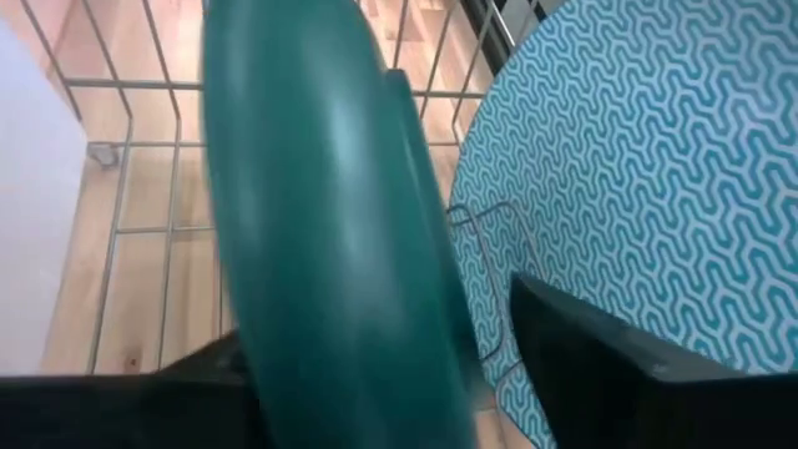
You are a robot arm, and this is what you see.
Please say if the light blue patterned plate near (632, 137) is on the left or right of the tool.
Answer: right
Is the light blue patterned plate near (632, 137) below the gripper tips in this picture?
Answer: no
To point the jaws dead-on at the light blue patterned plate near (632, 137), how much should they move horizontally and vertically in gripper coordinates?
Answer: 3.4 inches right, 1.2 inches up
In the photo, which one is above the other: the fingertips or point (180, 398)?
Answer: the fingertips
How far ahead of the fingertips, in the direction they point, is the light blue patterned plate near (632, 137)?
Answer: 2.8 inches
